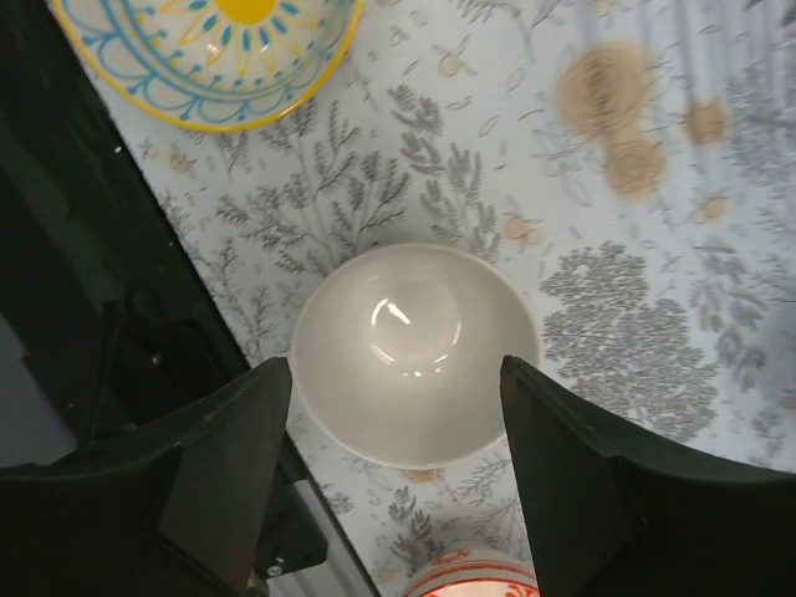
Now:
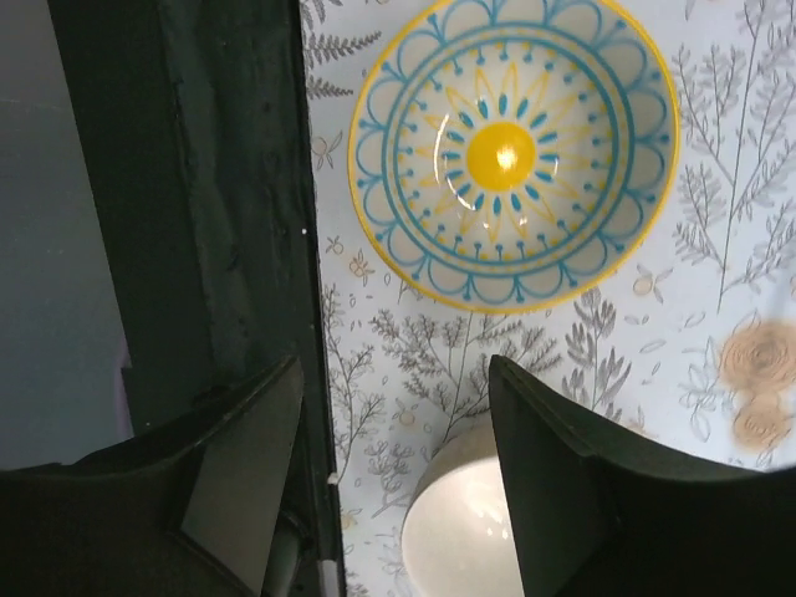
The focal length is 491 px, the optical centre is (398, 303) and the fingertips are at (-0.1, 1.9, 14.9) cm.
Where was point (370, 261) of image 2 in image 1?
[188, 152]
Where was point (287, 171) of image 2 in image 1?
[74, 95]
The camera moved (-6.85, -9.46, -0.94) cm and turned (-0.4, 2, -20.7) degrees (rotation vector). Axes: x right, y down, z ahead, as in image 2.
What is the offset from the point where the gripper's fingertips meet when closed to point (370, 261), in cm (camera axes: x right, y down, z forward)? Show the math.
Match in image 1: (188, 152)
Lens distortion: small
Corrected for the turn = (188, 152) rotated by (0.4, -2, 20.7) degrees = (236, 78)
Shift in y = 78 − 261 = -183 px
Pixels from centre = 78 − 303 = -225 px
Depth = (focal length × move down − pixels from centre × move ahead) ÷ shift = (491 × (-9.46) − (-225) × (-0.94)) ÷ (-183) = (-4644.86 − 211.5) ÷ (-183) = -4856.36 ÷ (-183) = 26.5 cm
Right of the camera = (x − centre x) × depth ÷ focal length = (370 − 398) × 26.5 ÷ 491 = -1.5 cm
Down from the camera = (y − centre y) × depth ÷ focal length = (261 − 303) × 26.5 ÷ 491 = -2.3 cm
From the fingertips = (right, down, depth) − fingertips = (-1.5, -2.3, 26.5) − (-0.1, 1.9, 14.9) = (-1.4, -4.2, 11.6) cm
If I closed now, would that point be between the fingertips? no
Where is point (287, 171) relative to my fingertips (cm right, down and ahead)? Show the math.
Match in image 1: (74, 95)
Lens distortion: small
Corrected for the turn = (74, 95) rotated by (0.4, -2, 20.7) degrees = (146, -20)
Shift in y = -20 − 171 = -191 px
Pixels from centre = -20 − 303 = -323 px
Depth = (focal length × move down − pixels from centre × move ahead) ÷ shift = (491 × (-9.46) − (-323) × (-0.94)) ÷ (-191) = (-4644.86 − 303.62) ÷ (-191) = -4948.48 ÷ (-191) = 25.9 cm
Right of the camera = (x − centre x) × depth ÷ focal length = (287 − 398) × 25.9 ÷ 491 = -5.9 cm
Down from the camera = (y − centre y) × depth ÷ focal length = (171 − 303) × 25.9 ÷ 491 = -7.0 cm
From the fingertips = (right, down, depth) − fingertips = (-5.9, -7.0, 25.9) − (-0.1, 1.9, 14.9) = (-5.8, -8.9, 11.0) cm
If I closed now, would that point be between the fingertips? no
